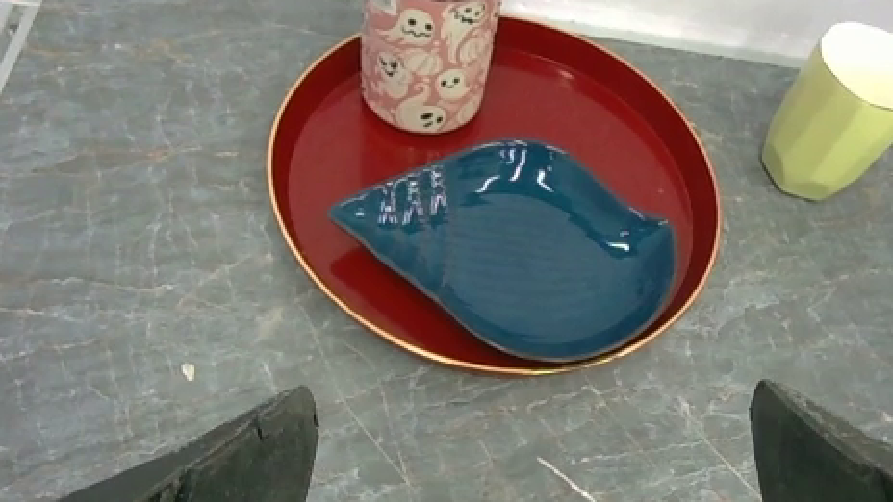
Operator: is the blue dish thinner than 40 cm across
[A] Yes
[B] No
Robot: A
Operator: What's the depth to the blue dish?
[A] 29.3 cm
[B] 17.6 cm
[C] 48.6 cm
Robot: C
Operator: Which of the two, the red tray or the yellow-green cup, is further from the camera?
[A] the red tray
[B] the yellow-green cup
Robot: A
Operator: Tell me how far into the scene the pink mug sits, measured from the camera.
[A] 84.6 cm
[B] 43.9 cm
Robot: B
